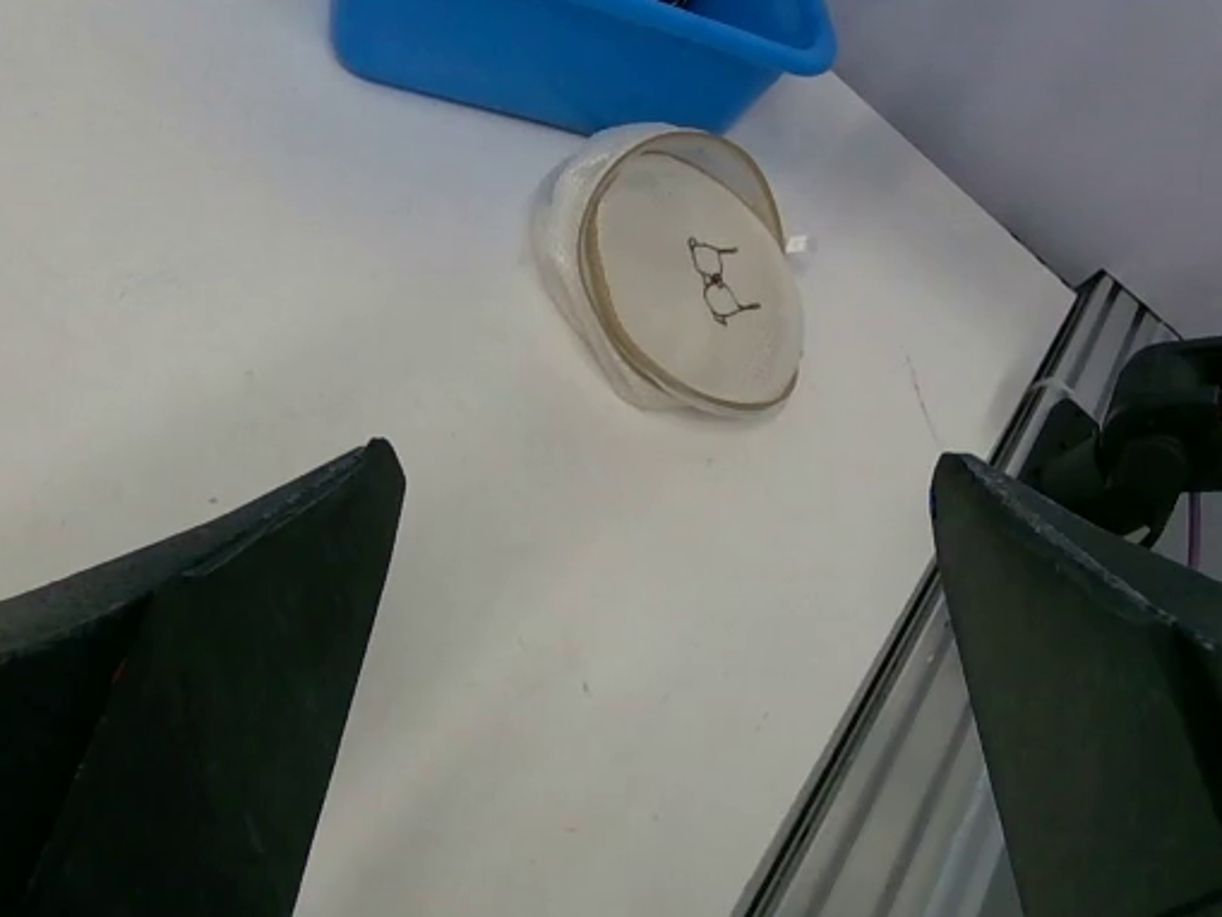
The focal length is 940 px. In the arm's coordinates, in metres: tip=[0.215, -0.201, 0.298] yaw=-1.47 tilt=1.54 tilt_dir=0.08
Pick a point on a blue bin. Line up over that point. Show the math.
Blue bin: at (450, 15)
Going straight down, the gripper lands at: (360, 814)
Gap right in the picture ≈ -0.052 m (measured in the arm's xy plane; from this camera angle, the point appears right of the landing spot)
Gap up in the picture ≈ 0.374 m
Picture right, in the arm's axes = (cos(yaw), sin(yaw)) = (cos(-1.47), sin(-1.47)) = (0.101, -0.995)
Picture up, in the arm's axes = (-sin(yaw), cos(yaw)) = (0.995, 0.101)
Move = gap right · picture right + gap up · picture up = -0.052 · (0.101, -0.995) + 0.374 · (0.995, 0.101) = (0.367, 0.090) m
New position = tip + move = (0.215, -0.201) + (0.367, 0.090) = (0.582, -0.111) m
Distance to move = √(0.367² + 0.090²) = 0.378 m
Already lined up (within 0.02 m)? 0.378 ≥ 0.02, so no
